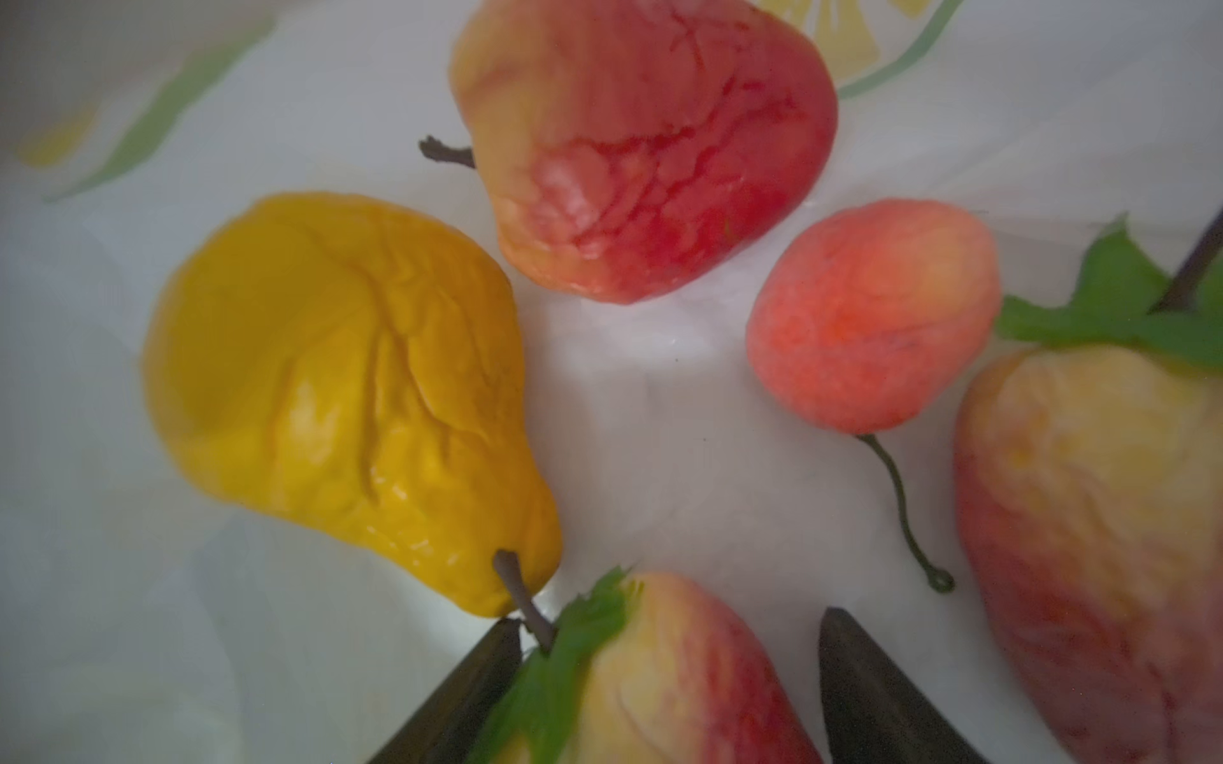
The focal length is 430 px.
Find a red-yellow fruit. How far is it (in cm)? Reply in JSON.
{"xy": [636, 145], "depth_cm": 7.6}
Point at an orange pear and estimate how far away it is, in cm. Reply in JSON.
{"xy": [344, 370], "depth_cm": 7.1}
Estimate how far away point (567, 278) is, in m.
0.089
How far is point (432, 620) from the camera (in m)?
0.119
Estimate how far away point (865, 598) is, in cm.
9.9
